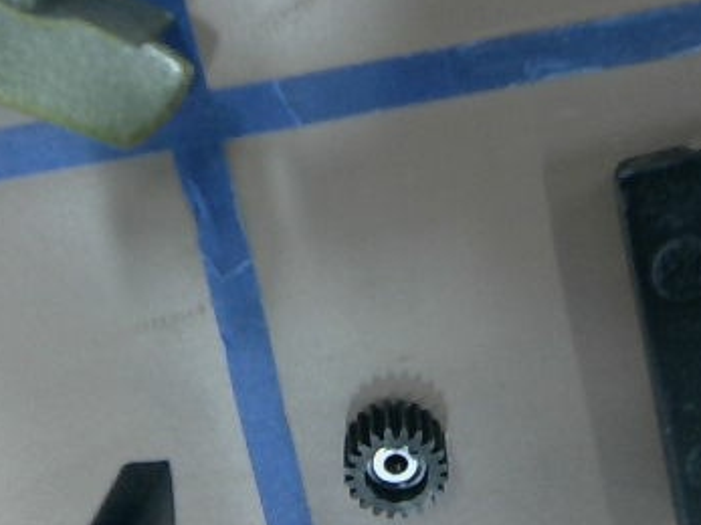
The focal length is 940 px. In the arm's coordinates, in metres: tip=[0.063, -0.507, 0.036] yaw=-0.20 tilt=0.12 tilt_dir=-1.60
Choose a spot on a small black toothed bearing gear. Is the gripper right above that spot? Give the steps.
Small black toothed bearing gear: pixel (396, 445)
Going straight down, the gripper lands at: (437, 372)
Offset right in the picture ≈ -0.009 m
Offset up in the picture ≈ -0.012 m
Picture right, in the arm's axes = (cos(yaw), sin(yaw)) = (cos(-0.20), sin(-0.20)) = (0.980, -0.199)
Picture up, in the arm's axes = (-sin(yaw), cos(yaw)) = (0.199, 0.980)
Move = offset right × picture right + offset up × picture up = -0.009 × (0.980, -0.199) + (-0.012) × (0.199, 0.980) = (-0.011, -0.010) m
New position = tip + move = (0.063, -0.507) + (-0.011, -0.010) = (0.052, -0.517) m
Length of the move = √((-0.011)² + (-0.010)²) = 0.015 m
Lined up (within 0.02 m)? 0.015 < 0.02, so yes
